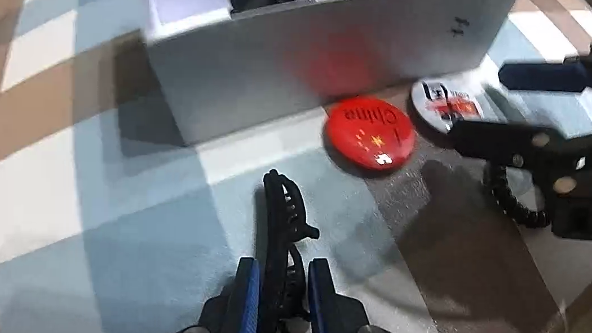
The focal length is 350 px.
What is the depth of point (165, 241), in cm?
13.7
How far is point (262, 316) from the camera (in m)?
0.115
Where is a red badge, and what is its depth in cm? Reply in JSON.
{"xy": [365, 128], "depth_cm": 15.2}
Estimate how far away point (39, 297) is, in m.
0.123
